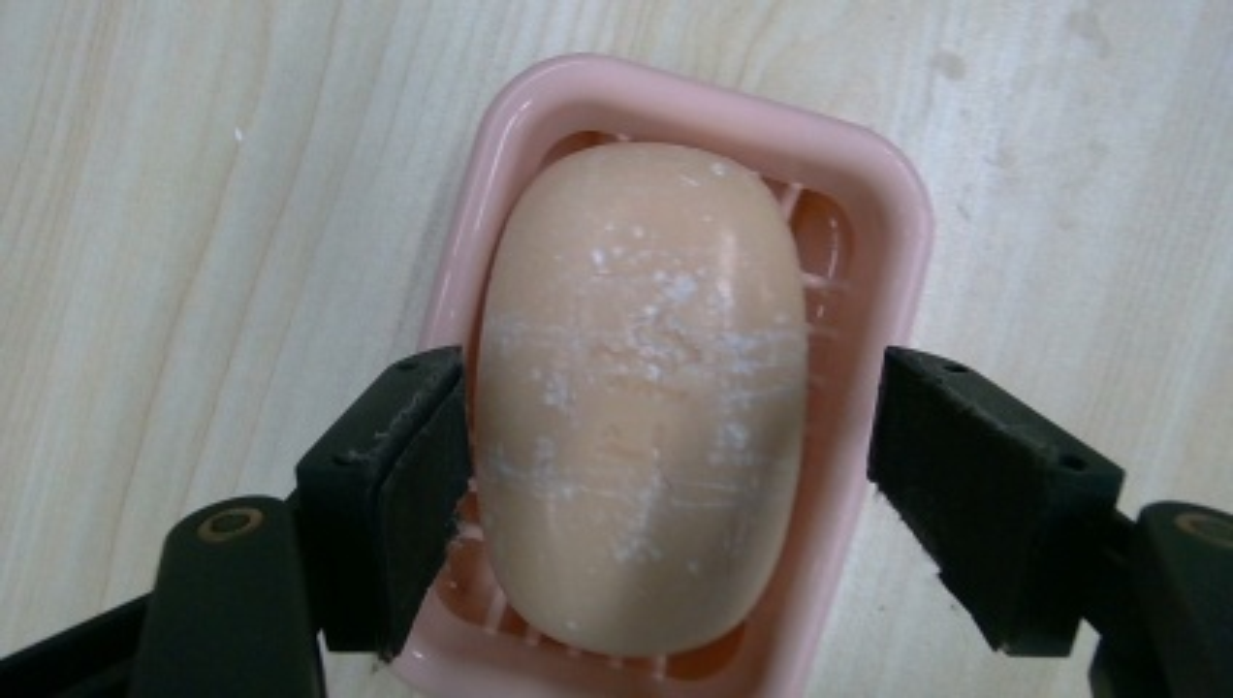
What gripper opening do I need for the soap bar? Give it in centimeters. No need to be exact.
5 cm
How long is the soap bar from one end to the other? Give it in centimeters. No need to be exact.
7 cm
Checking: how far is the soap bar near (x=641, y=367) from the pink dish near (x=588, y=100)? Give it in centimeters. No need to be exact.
6 cm
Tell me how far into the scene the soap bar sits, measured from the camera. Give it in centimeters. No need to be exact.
8 cm
